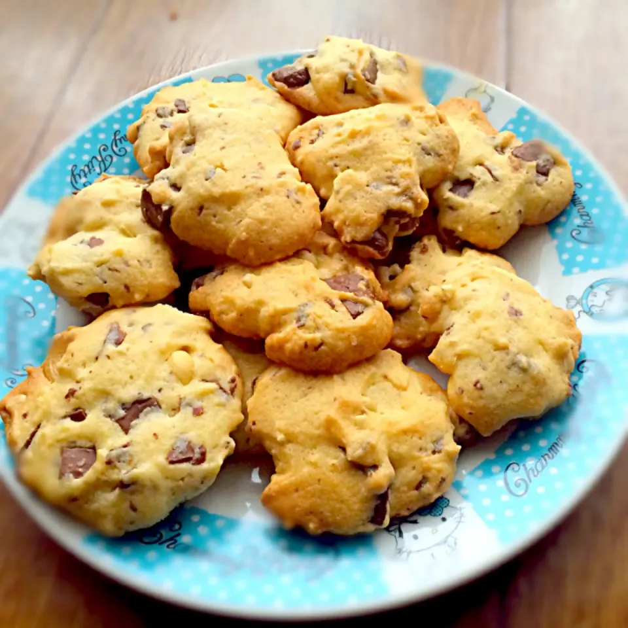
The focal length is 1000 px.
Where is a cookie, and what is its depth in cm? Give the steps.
Location: (352, 444)
Edges: (265, 448), (452, 440)
Size in the image = √((452 - 265)² + (448 - 440)²) = 187 px
True size ≈ 6.0 cm
Depth = focal length · true size / size in the image = 1000 · 6.0 / 187 = 32.1 cm
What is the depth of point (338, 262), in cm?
35.0
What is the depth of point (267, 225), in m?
0.341
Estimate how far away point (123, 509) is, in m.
0.314
